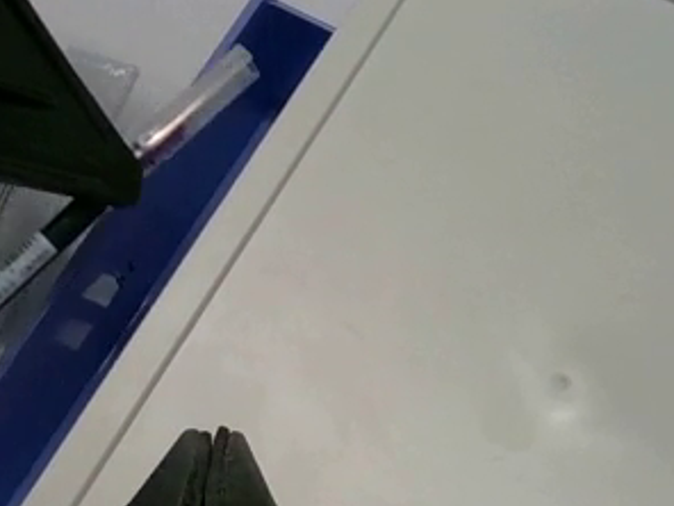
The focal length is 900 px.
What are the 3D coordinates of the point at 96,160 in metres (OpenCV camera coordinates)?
(-0.070, -0.027, 0.260)

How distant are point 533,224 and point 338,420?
0.065 metres

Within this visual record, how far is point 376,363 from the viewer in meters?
0.200

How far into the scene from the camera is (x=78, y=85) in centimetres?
25.5

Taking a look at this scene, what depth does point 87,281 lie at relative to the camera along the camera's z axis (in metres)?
0.309

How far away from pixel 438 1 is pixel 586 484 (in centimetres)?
12.5

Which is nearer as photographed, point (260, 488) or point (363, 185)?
point (260, 488)

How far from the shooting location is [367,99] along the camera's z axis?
0.227 meters

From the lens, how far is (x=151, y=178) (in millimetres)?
324

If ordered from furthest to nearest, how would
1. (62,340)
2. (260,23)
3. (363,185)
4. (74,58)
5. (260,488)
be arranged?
1. (74,58)
2. (260,23)
3. (62,340)
4. (363,185)
5. (260,488)

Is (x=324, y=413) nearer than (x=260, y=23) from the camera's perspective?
Yes

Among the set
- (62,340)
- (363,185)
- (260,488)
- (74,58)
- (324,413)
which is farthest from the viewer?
(74,58)

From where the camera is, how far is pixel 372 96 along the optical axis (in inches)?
8.95

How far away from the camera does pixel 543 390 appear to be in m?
0.199

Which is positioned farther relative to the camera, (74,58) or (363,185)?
(74,58)

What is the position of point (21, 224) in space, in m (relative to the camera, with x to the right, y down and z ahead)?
(-0.137, -0.013, 0.381)

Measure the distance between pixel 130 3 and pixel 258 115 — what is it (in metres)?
0.101

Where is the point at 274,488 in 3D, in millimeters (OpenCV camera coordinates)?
(-13, 51, 189)

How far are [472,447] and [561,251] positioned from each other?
5.1cm

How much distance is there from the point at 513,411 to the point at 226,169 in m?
0.215

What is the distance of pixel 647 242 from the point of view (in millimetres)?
213

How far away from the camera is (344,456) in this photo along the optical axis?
19.2 cm
